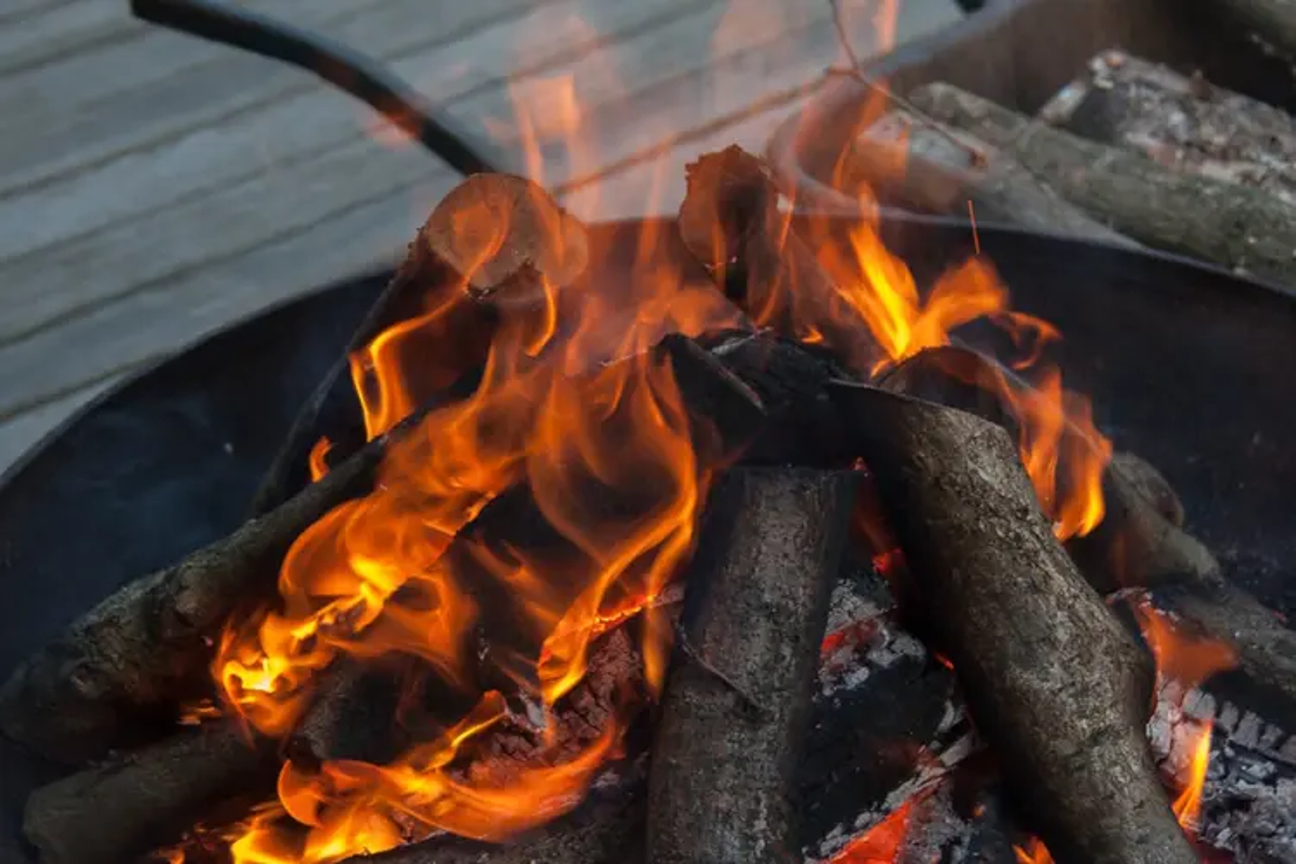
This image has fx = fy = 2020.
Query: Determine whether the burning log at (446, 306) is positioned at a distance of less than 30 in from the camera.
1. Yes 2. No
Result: 2.
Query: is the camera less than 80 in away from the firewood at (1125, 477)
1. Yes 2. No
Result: 1.
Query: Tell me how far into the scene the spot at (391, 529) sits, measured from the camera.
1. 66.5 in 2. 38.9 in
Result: 2.
